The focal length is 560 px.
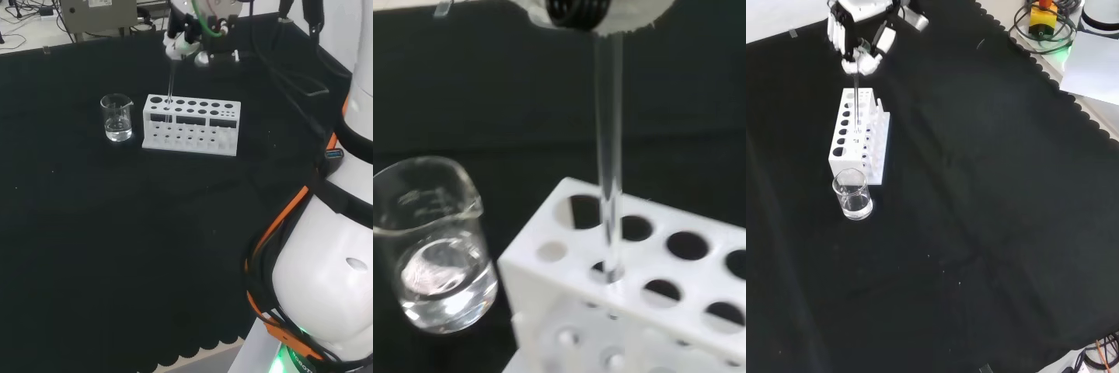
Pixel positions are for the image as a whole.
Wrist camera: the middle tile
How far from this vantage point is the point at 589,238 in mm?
293

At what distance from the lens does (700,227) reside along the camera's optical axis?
294mm

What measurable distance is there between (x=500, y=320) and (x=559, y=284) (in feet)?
0.342

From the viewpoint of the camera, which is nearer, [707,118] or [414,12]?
[707,118]

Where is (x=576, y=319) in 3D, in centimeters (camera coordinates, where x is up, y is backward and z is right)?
(-8.3, -35.3, 1.1)

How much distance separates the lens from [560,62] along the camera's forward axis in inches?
24.04

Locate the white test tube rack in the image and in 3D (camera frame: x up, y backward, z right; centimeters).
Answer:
(669,321), at (-6.0, -25.4, 4.8)

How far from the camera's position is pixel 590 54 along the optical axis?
61.6 cm

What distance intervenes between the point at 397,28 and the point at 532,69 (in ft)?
0.772

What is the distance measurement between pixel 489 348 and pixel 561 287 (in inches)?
3.94

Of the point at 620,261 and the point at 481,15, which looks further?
the point at 481,15

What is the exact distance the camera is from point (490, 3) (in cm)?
75.0

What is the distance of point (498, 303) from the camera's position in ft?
1.239

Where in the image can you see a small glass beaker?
(427,246)

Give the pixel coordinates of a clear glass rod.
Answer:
(609, 152)

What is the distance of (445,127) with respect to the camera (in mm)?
542

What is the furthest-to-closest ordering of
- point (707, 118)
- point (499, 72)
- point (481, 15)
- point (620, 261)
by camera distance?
point (481, 15)
point (499, 72)
point (707, 118)
point (620, 261)

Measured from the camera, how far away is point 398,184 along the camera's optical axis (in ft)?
1.141

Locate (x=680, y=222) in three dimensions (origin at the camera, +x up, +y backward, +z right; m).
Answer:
(-0.019, -0.297, 0.063)

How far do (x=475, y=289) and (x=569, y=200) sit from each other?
87 mm
